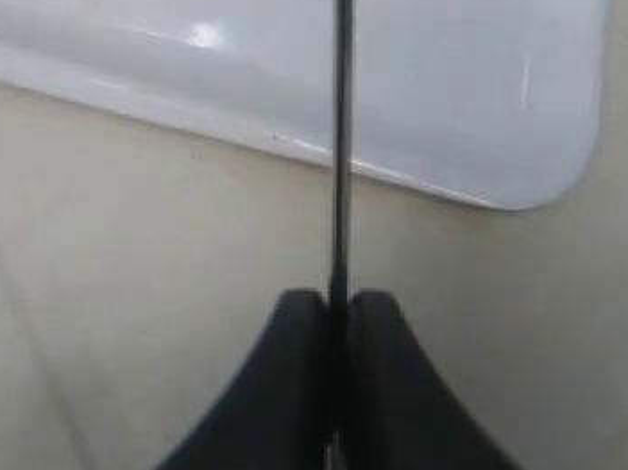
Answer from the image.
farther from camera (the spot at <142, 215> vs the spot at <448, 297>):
the spot at <448, 297>
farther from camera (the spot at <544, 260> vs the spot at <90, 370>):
the spot at <544, 260>
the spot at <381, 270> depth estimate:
202 millimetres
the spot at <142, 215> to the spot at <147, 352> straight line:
27 millimetres
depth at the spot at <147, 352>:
177 millimetres
